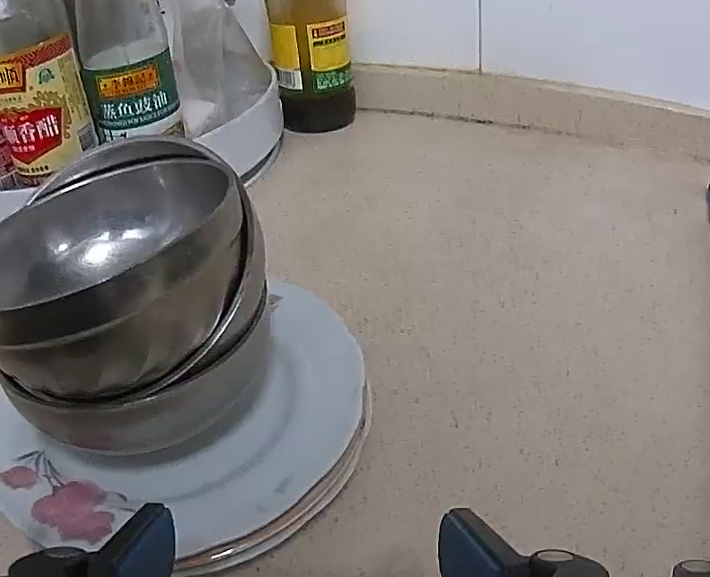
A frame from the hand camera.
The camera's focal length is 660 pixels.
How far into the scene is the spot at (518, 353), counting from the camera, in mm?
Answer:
339 mm
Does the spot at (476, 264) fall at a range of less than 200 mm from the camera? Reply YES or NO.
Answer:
NO
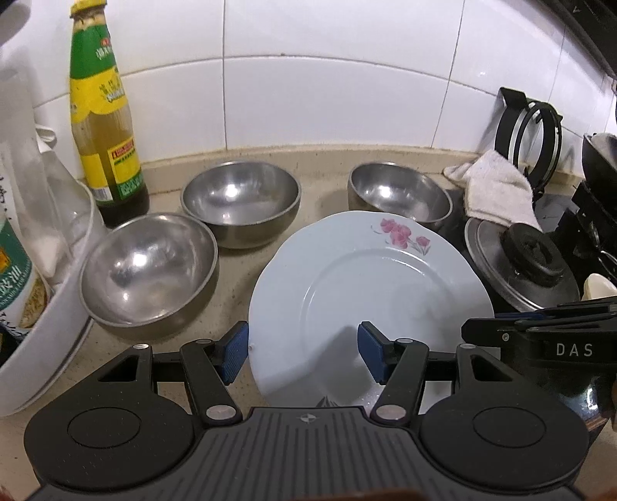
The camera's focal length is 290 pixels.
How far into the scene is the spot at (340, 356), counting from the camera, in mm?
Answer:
153 mm
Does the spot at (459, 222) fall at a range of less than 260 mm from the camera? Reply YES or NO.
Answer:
NO
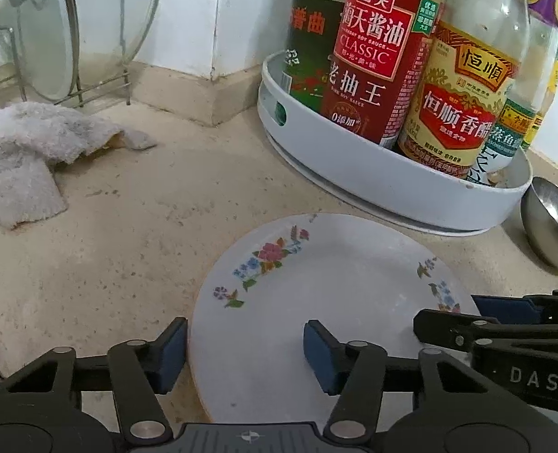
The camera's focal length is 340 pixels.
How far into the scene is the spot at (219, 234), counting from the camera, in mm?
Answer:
216 mm
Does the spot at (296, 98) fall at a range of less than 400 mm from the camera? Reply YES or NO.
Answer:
YES
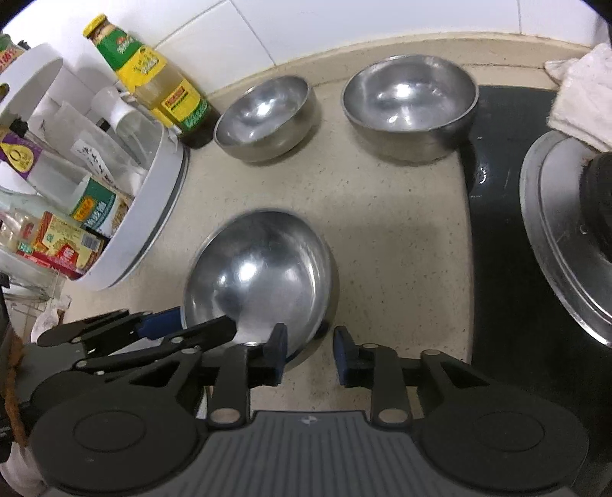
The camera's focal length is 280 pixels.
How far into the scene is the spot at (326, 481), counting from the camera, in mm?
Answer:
39 mm
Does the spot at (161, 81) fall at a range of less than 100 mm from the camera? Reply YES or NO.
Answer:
NO
